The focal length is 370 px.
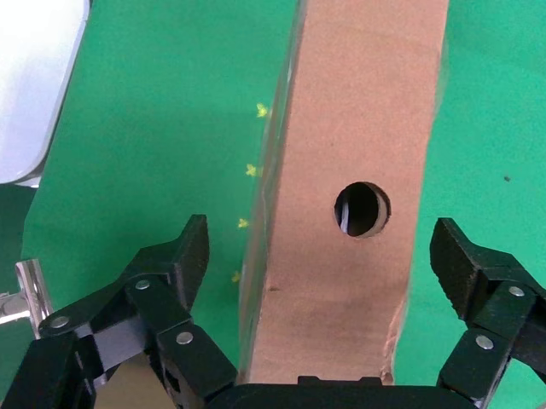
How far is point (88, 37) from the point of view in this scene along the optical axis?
0.389m

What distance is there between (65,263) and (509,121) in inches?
19.21

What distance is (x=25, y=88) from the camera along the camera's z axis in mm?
404

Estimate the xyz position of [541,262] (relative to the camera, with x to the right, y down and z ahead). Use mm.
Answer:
(295, 63, 385)

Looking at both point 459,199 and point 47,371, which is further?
point 459,199

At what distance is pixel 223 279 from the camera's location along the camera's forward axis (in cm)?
38.0

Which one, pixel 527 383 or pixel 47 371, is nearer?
pixel 47 371

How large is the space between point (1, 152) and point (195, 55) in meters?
0.225

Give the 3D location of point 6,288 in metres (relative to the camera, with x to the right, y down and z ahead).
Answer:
(-0.270, 0.086, 0.394)

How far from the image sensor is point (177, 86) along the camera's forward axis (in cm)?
38.8

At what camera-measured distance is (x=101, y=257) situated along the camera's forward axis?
0.380m

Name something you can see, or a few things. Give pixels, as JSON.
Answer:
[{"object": "box", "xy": [354, 127]}]

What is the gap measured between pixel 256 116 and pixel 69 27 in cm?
21.6

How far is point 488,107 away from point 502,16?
102 millimetres

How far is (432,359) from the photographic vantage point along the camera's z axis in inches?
15.07

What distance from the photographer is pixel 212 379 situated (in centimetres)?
7.4

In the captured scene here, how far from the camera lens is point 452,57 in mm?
390
